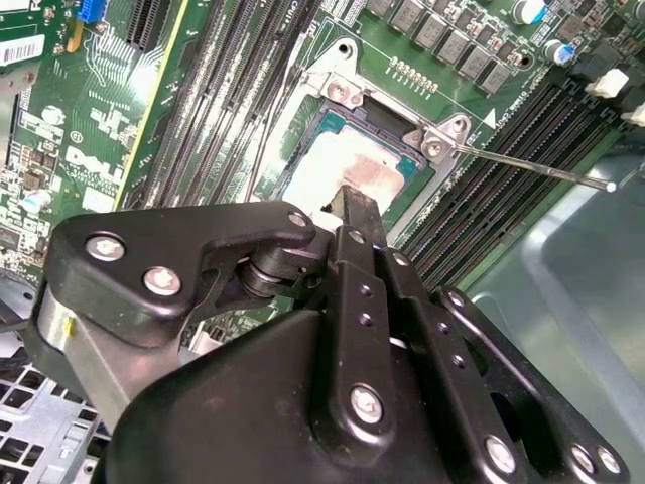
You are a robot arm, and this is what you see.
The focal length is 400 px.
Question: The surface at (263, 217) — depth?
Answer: 0.11 m

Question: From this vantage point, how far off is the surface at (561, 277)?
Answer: 0.17 m

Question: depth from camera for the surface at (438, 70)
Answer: 0.15 m

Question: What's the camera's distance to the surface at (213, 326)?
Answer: 0.23 m

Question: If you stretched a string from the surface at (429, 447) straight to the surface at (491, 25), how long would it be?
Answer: 0.14 m

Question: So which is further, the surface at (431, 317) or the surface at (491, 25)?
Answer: The surface at (491, 25)

